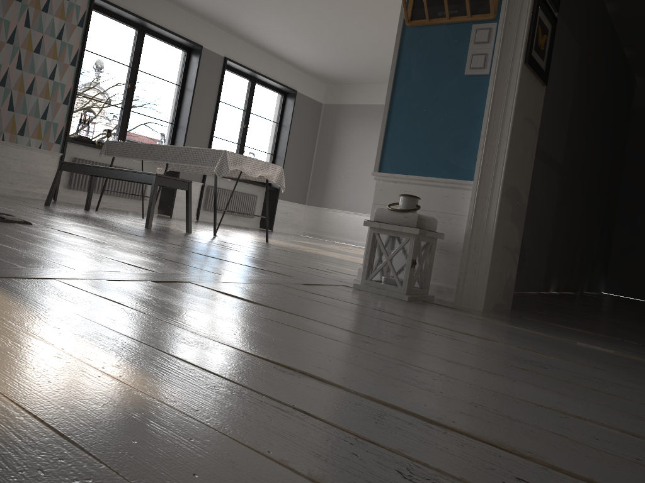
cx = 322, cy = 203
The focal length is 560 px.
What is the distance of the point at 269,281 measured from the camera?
90.4 inches

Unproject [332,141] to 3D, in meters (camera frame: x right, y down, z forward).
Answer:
(0.20, -1.19, 10.71)

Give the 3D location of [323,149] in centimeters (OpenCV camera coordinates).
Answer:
(2, -105, 1082)

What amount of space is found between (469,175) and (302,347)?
1.75 metres

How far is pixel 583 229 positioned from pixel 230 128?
4668cm

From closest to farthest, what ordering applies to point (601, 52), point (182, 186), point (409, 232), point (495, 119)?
point (409, 232)
point (495, 119)
point (182, 186)
point (601, 52)

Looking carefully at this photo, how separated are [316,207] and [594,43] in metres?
6.10

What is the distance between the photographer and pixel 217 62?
342 inches

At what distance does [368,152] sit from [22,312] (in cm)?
929

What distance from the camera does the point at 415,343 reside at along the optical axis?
1.47 meters

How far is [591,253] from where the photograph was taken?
6.64 metres

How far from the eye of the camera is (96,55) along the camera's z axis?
3975 cm

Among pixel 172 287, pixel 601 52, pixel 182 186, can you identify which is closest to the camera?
pixel 172 287

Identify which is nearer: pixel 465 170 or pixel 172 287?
pixel 172 287

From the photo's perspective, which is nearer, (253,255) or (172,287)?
(172,287)

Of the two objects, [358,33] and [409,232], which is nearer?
[409,232]

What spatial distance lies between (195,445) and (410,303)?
184 centimetres

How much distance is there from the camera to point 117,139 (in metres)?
7.68

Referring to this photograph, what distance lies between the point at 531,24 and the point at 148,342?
2.33m

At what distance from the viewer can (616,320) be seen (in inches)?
132

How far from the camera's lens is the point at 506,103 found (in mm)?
2615

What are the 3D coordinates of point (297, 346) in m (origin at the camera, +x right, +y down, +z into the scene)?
(-0.05, 0.31, 1.20)

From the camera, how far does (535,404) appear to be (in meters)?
1.06
